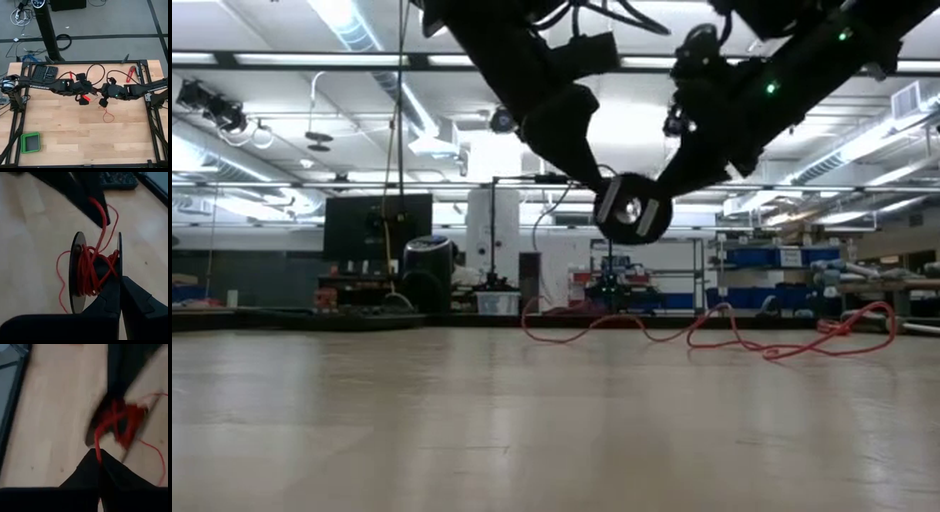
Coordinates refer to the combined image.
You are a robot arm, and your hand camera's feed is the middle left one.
Q1. For the log: distance between the surface at (78, 245) and the small black spool located at (94, 272)? Reply in plain English.
A1. Best guess: 2.5 centimeters.

Q2. How far is the surface at (99, 274) to the surface at (45, 284)? Reply in plain English.
A2. The distance is about 16.0 centimeters.

Q3. From the surface at (135, 275), how far is the surface at (45, 202)? Reply in plain English.
A3. About 26.5 centimeters.

